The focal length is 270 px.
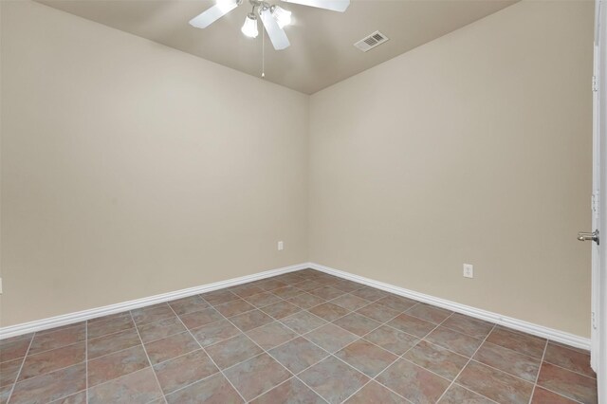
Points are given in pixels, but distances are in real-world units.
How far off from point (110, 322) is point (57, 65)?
6.97ft

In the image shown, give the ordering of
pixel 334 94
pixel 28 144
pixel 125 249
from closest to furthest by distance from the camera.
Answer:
1. pixel 28 144
2. pixel 125 249
3. pixel 334 94

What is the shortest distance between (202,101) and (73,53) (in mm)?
1075

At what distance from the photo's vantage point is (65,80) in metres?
2.22

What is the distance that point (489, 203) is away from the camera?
7.38ft

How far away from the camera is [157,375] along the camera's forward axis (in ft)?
5.21

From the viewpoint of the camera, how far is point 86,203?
2.31 metres

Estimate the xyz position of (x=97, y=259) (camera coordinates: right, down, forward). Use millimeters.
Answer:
(-1784, 496, 2361)

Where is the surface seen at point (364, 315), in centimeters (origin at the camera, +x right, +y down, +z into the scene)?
(54, 99, 239)

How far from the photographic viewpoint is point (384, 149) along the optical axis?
9.85ft

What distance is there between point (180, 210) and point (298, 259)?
174 cm

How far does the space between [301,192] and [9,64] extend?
2.98 metres

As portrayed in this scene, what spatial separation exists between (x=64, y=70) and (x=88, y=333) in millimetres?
2093

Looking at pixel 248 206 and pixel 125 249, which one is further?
pixel 248 206

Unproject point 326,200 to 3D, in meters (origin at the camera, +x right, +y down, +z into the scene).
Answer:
(0.31, -0.02, 3.70)

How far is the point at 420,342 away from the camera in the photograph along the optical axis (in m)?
1.94

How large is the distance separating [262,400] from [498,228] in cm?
212

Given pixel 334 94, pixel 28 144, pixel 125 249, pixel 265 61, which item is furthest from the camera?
pixel 334 94

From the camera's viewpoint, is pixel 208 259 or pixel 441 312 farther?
pixel 208 259

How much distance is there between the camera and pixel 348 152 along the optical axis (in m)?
3.40

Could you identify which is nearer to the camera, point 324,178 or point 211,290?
point 211,290

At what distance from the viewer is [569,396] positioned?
1.41m

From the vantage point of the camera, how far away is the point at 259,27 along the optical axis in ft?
8.04
